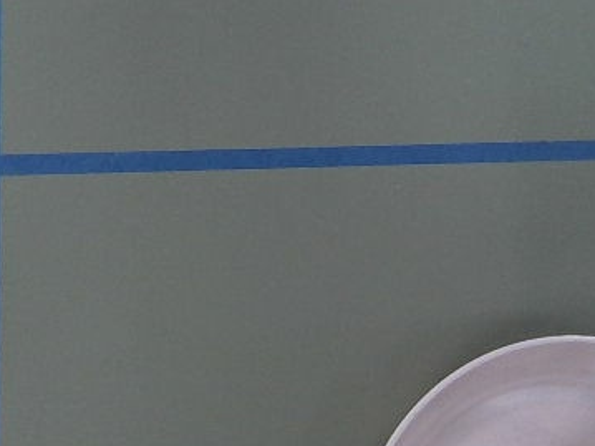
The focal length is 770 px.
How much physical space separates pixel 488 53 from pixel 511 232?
9.4 cm

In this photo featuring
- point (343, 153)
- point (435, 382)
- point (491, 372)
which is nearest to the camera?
point (491, 372)

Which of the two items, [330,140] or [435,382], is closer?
[435,382]

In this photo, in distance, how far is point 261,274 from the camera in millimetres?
371

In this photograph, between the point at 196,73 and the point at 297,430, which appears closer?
the point at 297,430

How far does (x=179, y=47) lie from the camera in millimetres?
395

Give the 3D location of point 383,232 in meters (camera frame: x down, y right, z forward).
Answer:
(0.005, 0.042, 0.377)

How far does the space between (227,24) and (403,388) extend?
0.202m

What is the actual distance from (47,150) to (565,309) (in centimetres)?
26.5

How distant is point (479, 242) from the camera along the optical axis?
0.378 meters

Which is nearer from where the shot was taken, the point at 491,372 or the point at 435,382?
the point at 491,372

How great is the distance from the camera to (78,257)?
0.369 m

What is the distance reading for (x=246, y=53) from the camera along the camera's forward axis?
39.5 cm

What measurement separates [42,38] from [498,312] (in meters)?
0.263

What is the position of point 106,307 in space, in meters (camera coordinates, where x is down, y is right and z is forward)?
(0.040, -0.090, 0.364)

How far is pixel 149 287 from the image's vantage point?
367 mm

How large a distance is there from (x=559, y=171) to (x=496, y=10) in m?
0.090

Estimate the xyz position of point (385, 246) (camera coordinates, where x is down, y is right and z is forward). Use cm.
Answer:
(1.1, 4.3, 37.6)

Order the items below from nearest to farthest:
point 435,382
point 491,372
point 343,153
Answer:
point 491,372
point 435,382
point 343,153

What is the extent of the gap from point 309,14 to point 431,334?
174 millimetres

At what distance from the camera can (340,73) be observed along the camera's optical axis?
0.395 m

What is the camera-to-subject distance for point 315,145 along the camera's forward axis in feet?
1.267

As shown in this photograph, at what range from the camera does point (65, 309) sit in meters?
0.364
